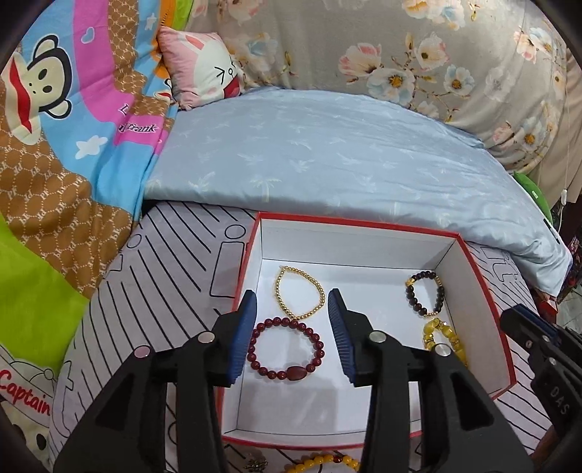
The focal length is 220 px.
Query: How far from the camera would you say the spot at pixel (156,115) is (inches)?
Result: The camera is 15 in from the spot at pixel (156,115).
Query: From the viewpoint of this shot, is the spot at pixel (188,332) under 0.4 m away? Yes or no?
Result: yes
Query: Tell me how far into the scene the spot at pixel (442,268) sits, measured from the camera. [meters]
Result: Somewhere near 0.23 m.
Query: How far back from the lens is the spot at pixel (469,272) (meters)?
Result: That's 0.18 m.
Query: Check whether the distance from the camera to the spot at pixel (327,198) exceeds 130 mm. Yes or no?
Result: yes
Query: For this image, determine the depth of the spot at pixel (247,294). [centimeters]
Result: Estimated at 12 cm.
